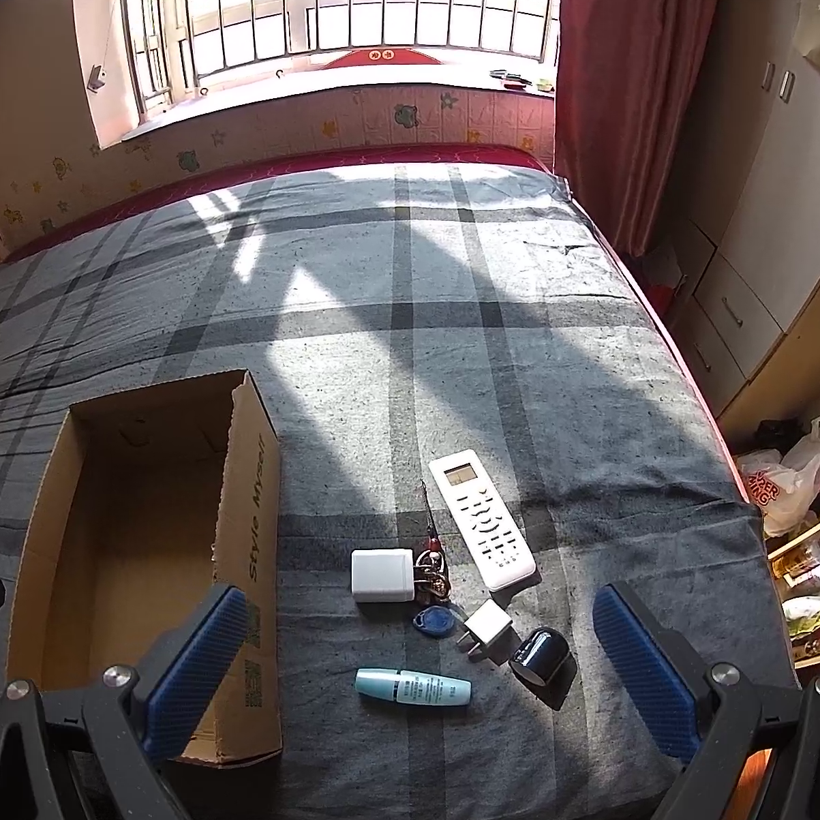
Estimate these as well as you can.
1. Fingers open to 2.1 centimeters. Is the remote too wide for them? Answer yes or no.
yes
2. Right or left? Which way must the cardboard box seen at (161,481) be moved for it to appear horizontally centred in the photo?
right
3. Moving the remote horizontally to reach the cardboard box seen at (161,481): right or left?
left
